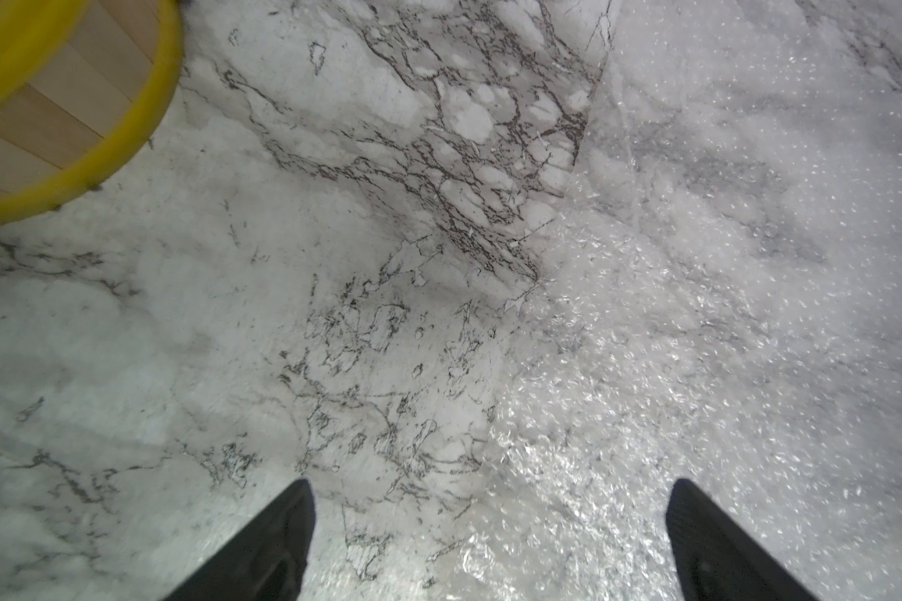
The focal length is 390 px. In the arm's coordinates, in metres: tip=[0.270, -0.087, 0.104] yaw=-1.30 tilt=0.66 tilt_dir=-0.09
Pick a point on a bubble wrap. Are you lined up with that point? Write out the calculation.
Bubble wrap: pixel (728, 284)
Going straight down, the gripper lands at: (428, 420)
Gap right in the image ~ 0.180 m
Gap up in the image ~ 0.066 m
Image right, in the arm's axes = (cos(yaw), sin(yaw)) = (cos(-1.30), sin(-1.30)) = (0.267, -0.964)
Image up, in the arm's axes = (-sin(yaw), cos(yaw)) = (0.964, 0.267)
Move = gap right * image right + gap up * image up = 0.180 * (0.267, -0.964) + 0.066 * (0.964, 0.267) = (0.112, -0.156) m
New position = tip + move = (0.270, -0.087) + (0.112, -0.156) = (0.382, -0.243) m
Distance to move = sqrt(0.112**2 + (-0.156)**2) = 0.192 m
Lined up (within 0.02 m)? 0.192 >= 0.02, so no
